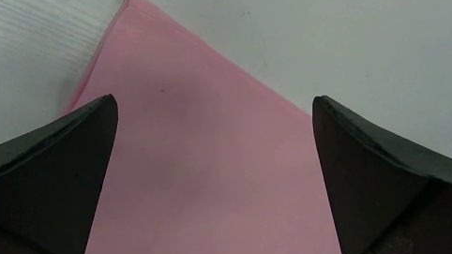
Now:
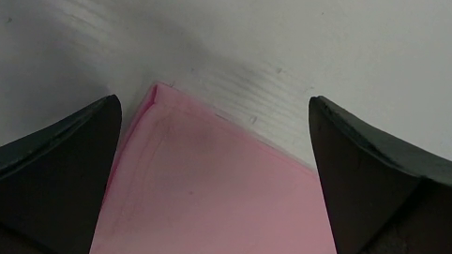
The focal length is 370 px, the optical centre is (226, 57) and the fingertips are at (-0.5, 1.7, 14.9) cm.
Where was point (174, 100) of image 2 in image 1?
[147, 12]
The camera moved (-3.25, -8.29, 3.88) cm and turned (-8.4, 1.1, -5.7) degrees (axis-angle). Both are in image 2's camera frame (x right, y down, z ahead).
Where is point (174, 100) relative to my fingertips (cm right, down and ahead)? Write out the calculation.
In image 1: (147, 12)
Lens distortion: small
Without the rotation = (147, 12) rotated by (8.4, -1.1, 5.7) degrees = (145, -53)
Shift in y = -53 − 100 = -153 px
Pixels from centre = -53 − 57 = -110 px
Depth = (focal length × move down − pixels from centre × move ahead) / shift = (370 × (-8.29) − (-110) × 3.88) / (-153) = (-3067.3 − (-426.8)) / (-153) = -2640.5 / (-153) = 17.3 cm
Right of the camera = (x − centre x) × depth / focal length = (174 − 226) × 17.3 / 370 = -2.4 cm
Down from the camera = (y − centre y) × depth / focal length = (100 − 57) × 17.3 / 370 = 2.0 cm
From the fingertips = (right, down, depth) − fingertips = (-2.4, 2.0, 17.3) − (-0.5, 1.7, 14.9) = (-1.9, 0.3, 2.4) cm
Between the fingers? no
